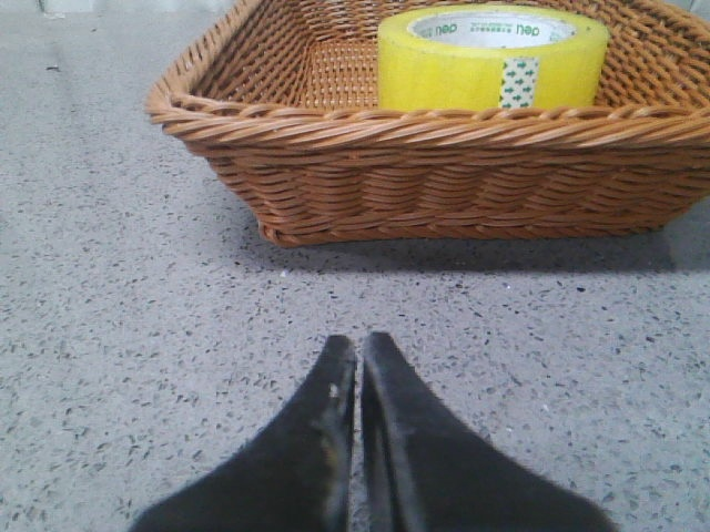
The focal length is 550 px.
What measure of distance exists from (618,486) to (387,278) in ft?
0.34

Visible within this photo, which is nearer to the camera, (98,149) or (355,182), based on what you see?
(355,182)

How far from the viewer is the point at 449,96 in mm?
244

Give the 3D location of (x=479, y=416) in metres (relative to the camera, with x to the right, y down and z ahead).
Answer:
(0.037, 0.051, 0.163)

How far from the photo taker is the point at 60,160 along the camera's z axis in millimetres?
308

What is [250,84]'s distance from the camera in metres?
0.28

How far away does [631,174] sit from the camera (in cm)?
19.2

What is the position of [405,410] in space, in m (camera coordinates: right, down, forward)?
(0.007, 0.024, 0.079)

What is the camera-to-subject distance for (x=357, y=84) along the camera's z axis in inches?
14.41

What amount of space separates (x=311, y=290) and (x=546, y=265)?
0.313ft

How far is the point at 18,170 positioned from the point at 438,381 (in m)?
0.26

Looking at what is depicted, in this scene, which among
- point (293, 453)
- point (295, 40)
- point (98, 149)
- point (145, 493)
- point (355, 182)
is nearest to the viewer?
point (293, 453)

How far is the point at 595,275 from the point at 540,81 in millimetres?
86

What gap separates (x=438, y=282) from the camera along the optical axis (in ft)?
0.70

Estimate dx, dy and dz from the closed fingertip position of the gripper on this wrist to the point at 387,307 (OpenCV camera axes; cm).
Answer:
(1.2, -0.9, 8.7)

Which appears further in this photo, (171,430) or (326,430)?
(171,430)

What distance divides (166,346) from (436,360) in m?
0.09

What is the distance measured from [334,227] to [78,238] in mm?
116

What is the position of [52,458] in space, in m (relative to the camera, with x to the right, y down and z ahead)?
(-0.085, 0.060, 0.154)

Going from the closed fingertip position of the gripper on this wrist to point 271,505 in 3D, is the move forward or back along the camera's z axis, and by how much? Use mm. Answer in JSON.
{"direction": "back", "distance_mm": 62}

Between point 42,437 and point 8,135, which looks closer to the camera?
point 42,437

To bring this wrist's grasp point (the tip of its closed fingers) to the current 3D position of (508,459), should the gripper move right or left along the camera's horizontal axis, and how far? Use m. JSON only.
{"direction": "right", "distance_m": 0.019}

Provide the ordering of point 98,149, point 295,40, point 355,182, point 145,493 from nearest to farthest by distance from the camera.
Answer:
point 145,493
point 355,182
point 98,149
point 295,40

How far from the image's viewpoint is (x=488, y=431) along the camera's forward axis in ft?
0.52

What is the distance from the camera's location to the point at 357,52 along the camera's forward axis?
424 millimetres

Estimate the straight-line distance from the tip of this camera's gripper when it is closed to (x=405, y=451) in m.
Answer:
0.05

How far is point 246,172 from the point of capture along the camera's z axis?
0.20 m
